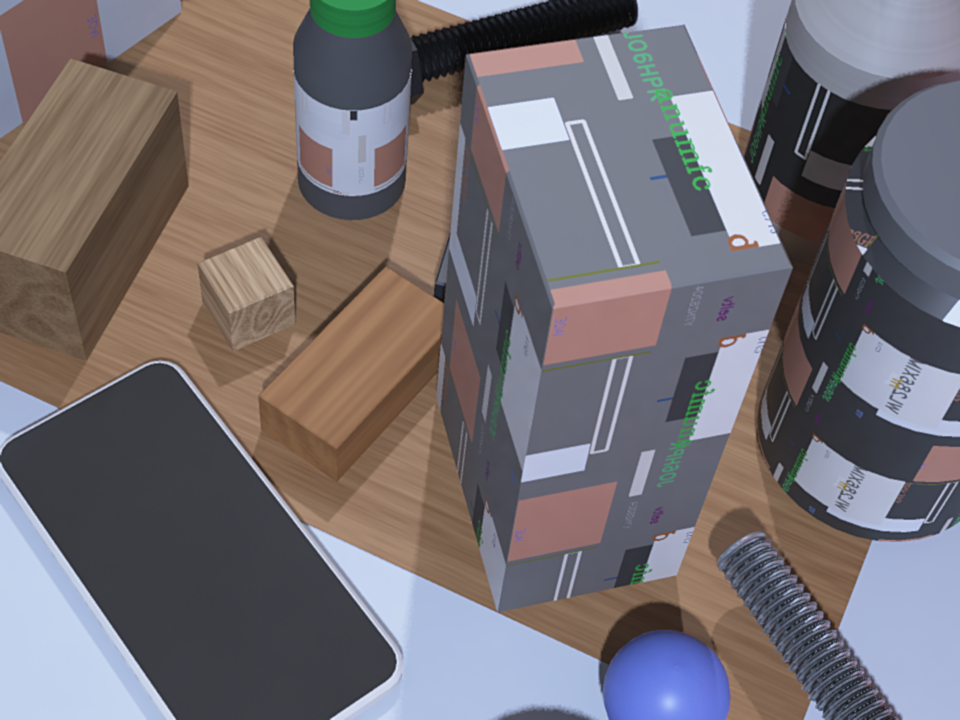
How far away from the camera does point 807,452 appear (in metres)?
0.550

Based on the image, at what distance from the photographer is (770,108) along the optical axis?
1.979 ft

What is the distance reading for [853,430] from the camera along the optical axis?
0.524 m

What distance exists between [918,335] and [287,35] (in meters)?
0.325

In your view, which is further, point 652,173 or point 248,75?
point 248,75

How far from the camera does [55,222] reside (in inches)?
22.03

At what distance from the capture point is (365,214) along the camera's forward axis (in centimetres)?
63.5

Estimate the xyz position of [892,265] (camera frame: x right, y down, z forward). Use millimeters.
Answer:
(118, -27, 470)

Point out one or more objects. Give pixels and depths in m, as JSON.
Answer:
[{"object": "block", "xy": [85, 204], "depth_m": 0.565}]

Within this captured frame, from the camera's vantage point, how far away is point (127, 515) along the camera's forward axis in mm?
550

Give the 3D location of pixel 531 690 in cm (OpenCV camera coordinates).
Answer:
(1.7, 10.8, 53.5)

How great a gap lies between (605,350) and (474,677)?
15.7cm

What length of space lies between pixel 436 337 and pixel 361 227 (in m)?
0.076

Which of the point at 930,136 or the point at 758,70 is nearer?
the point at 930,136

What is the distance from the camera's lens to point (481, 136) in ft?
1.467

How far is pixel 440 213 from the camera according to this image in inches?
25.27

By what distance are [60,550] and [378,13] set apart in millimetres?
209

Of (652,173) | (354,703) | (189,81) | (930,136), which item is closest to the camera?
(652,173)
